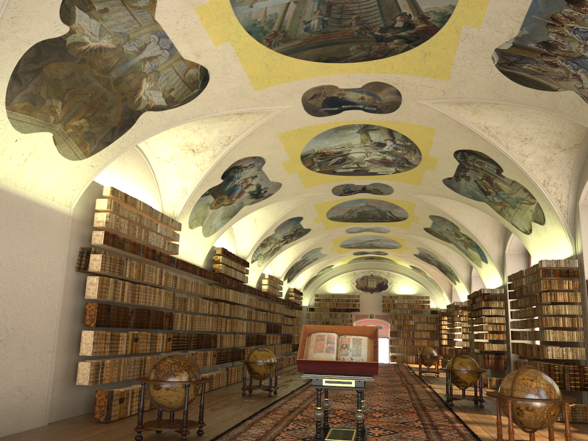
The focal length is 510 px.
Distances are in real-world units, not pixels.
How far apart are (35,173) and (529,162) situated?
1120 cm

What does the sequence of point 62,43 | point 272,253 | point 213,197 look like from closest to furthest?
point 62,43 < point 213,197 < point 272,253

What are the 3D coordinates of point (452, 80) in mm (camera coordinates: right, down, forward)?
(3363, -3177, 10783)

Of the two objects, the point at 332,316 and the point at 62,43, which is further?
the point at 332,316

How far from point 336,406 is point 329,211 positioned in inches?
449

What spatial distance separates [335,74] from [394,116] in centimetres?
258

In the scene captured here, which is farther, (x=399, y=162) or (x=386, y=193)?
(x=386, y=193)

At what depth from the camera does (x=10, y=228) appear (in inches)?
340

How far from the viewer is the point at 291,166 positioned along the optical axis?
54.6 feet

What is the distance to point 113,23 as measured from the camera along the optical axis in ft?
26.7

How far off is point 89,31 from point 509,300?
17837 millimetres

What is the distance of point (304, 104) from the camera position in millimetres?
12622

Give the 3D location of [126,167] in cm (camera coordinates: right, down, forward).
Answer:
(-421, -159, 1276)

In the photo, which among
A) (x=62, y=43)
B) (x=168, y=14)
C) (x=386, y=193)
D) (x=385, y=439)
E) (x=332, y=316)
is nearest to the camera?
(x=62, y=43)

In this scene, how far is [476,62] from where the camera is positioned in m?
9.84

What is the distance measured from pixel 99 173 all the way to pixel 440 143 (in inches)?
352

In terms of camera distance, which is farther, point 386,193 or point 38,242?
point 386,193

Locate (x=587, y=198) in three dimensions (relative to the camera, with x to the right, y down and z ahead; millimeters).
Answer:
(7364, -810, 12764)

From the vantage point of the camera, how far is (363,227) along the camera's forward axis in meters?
27.0

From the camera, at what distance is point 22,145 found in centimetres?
860

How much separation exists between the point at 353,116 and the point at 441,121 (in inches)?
88.6

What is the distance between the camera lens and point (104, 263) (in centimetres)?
1052

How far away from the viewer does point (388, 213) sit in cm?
2357
